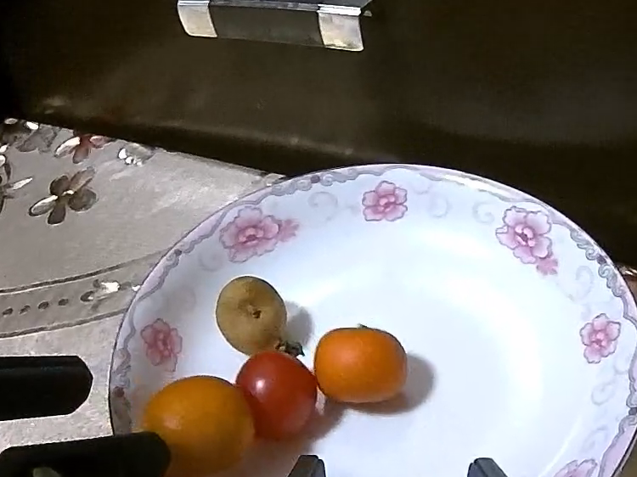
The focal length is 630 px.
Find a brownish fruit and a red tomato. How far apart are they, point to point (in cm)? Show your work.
Brownish fruit: at (250, 314), depth ≈ 21.8 cm
Red tomato: at (278, 393), depth ≈ 19.5 cm
Offset in the image plane ≈ 2.9 cm
Depth offset = 21.8 - 19.5 = 2.3 cm
Straight-line distance = √(offset in the image plane² + depth offset²) = √(2.9² + 2.3²) = 3.7 cm
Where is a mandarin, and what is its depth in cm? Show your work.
Pixel: (361, 365)
Opposite edges: (313, 365), (407, 365)
Size in the image = 407 - 313 = 94 px
Real size ≈ 3.1 cm
Distance = focal length · real size / size in the image = 630 · 3.1 / 94 = 20.8 cm
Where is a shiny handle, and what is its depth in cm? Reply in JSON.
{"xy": [276, 15], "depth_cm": 23.0}
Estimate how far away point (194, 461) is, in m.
0.171
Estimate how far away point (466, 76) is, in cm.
24.1
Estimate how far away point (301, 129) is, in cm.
29.2
